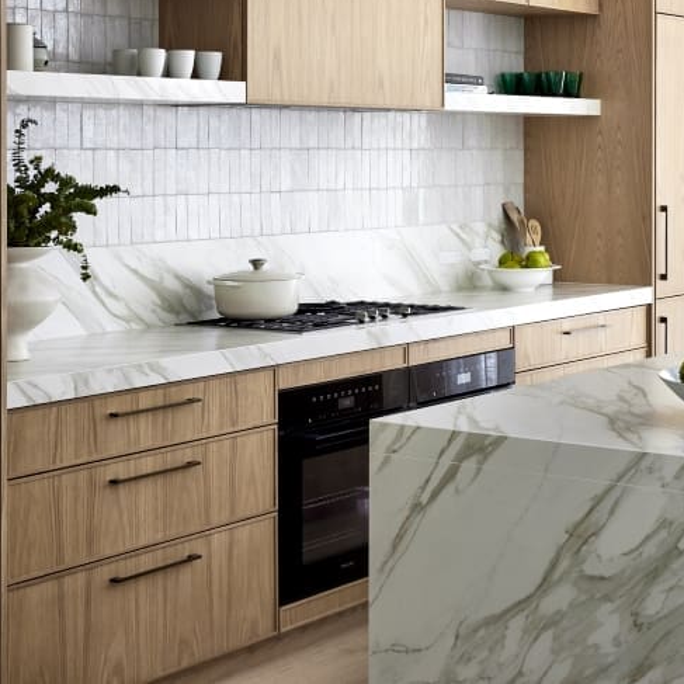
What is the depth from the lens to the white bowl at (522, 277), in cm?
546.9
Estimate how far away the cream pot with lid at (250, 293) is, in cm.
439.1
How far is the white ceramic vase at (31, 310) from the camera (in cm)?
365.0
